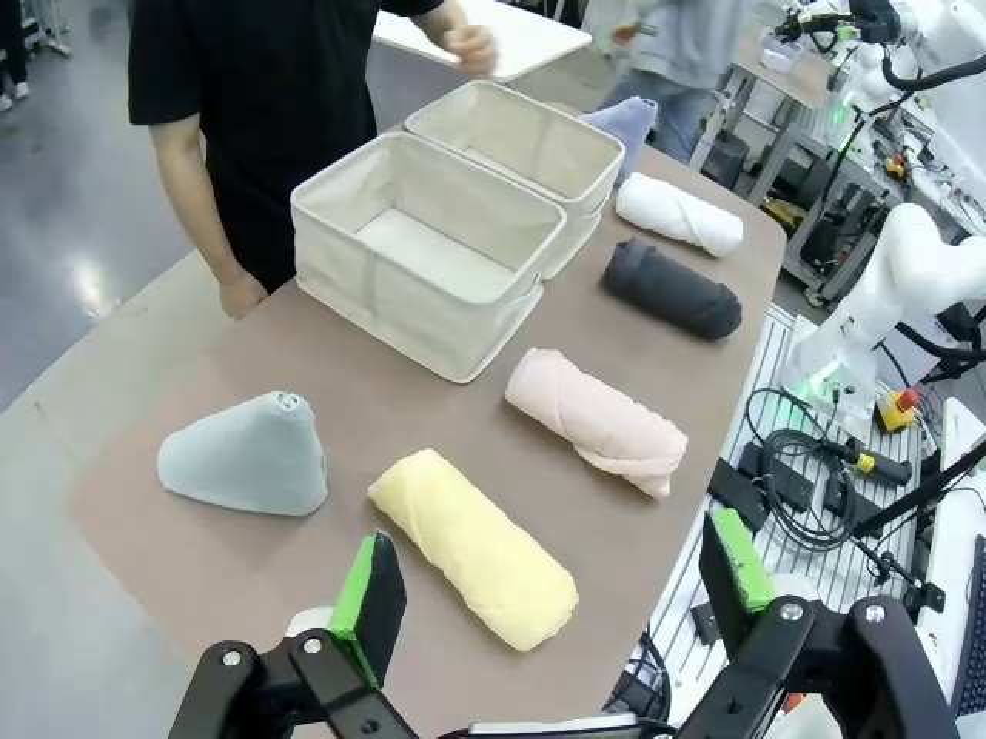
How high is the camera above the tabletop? Around 548 millimetres
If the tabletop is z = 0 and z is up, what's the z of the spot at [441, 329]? Around 83 millimetres
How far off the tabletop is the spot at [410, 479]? Around 69 millimetres
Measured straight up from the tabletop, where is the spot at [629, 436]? Around 66 millimetres
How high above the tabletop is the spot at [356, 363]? Around 0 millimetres
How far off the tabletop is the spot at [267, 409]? Around 153 millimetres
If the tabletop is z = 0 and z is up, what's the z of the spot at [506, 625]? Around 53 millimetres
